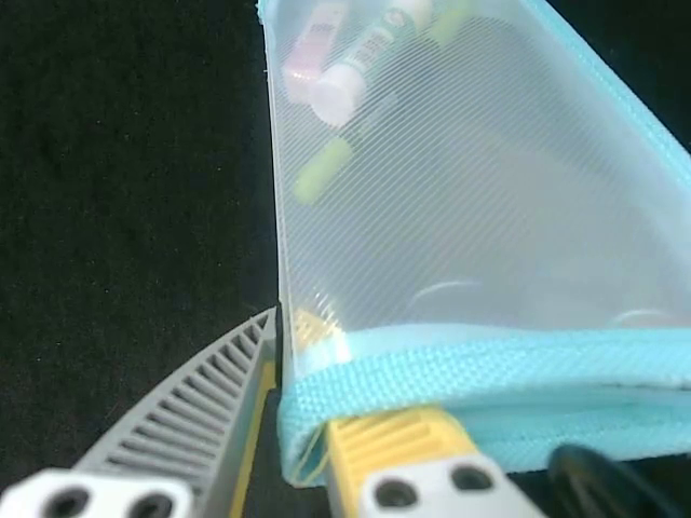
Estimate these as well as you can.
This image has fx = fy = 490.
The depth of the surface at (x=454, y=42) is 229 millimetres.
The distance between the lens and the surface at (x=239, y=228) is 247 millimetres.
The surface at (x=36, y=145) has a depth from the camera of 245 millimetres.
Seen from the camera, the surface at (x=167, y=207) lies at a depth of 247 millimetres.
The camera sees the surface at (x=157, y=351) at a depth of 253 millimetres.
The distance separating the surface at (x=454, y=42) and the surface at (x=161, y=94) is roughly 143 millimetres.
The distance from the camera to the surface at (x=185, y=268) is 249 millimetres.
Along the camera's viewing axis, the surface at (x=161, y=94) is 243 millimetres out.
